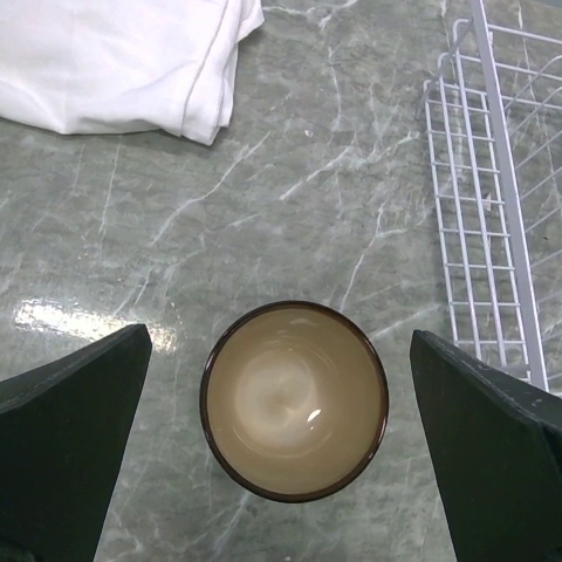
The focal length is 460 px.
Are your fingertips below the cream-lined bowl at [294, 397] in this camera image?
No.
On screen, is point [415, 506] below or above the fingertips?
Below.
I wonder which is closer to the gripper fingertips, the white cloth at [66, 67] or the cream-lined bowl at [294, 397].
The cream-lined bowl.
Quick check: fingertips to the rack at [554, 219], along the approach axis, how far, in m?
0.249 meters.
